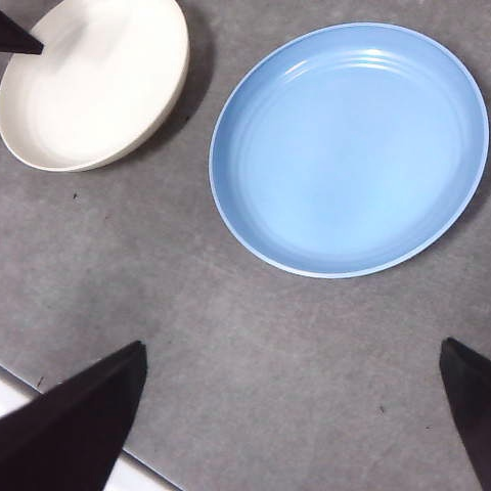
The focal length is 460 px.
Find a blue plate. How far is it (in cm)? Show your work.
Position in the image: (350, 148)
Edges: (217, 207), (480, 94)
Apparent span = √((480 − 217)² + (207 − 94)²) = 286 px
Real span ≈ 19.8 cm
Depth = focal length × real span / apparent span = 460 × 19.8 / 286 = 31.8 cm
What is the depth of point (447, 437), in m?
0.281
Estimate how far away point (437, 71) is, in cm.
33.7
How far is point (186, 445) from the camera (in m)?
0.322
